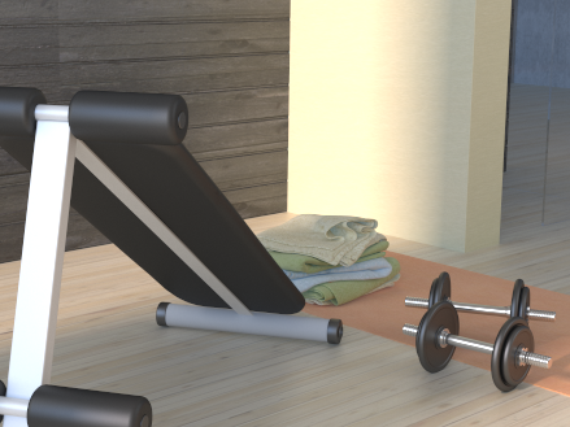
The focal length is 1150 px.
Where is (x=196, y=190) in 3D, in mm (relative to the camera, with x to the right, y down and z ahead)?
(-161, -43, 2100)

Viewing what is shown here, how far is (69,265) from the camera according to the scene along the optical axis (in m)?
3.71

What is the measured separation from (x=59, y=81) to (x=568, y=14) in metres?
1.85

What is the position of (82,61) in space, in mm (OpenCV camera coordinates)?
(-672, -504, 3803)

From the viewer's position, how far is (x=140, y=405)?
5.77ft

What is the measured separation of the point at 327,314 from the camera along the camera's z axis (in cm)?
322

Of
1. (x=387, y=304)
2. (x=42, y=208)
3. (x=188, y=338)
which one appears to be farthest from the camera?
(x=387, y=304)

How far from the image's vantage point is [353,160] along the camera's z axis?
14.0 feet

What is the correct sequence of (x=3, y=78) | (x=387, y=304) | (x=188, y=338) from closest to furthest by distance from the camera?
(x=188, y=338) < (x=387, y=304) < (x=3, y=78)

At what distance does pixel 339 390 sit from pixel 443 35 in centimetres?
165

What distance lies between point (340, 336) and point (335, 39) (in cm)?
162

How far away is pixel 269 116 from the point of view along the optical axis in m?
4.42

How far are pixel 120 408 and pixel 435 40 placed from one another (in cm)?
246

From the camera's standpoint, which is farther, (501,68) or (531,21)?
(531,21)

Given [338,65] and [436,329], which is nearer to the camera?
[436,329]

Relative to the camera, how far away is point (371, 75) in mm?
4150

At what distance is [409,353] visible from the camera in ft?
9.54

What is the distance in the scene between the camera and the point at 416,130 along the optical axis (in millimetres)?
4033

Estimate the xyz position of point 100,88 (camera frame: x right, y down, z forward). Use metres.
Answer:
(-0.62, -0.42, 3.87)

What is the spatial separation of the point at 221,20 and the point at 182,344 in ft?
5.31

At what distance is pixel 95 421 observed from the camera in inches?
69.0

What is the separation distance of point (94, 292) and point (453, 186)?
1.31 m

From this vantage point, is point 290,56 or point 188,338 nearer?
point 188,338
